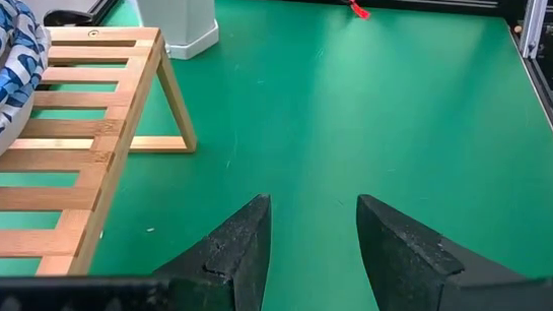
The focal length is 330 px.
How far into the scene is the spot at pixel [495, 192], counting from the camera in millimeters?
380 mm
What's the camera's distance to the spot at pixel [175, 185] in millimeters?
397 mm
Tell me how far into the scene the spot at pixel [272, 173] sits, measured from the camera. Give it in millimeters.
402 mm
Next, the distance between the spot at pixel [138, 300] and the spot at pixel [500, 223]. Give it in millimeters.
422 mm
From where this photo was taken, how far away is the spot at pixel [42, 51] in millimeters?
204 mm
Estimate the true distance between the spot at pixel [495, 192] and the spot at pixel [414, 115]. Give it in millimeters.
139 mm
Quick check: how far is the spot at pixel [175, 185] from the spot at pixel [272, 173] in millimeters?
117 mm
